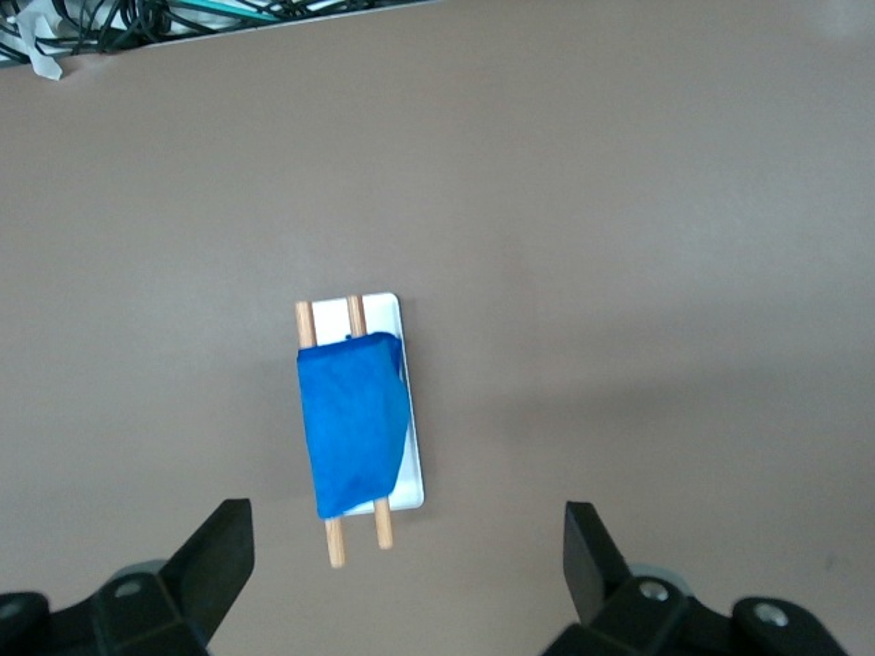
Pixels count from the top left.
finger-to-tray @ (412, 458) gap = 43.5 cm
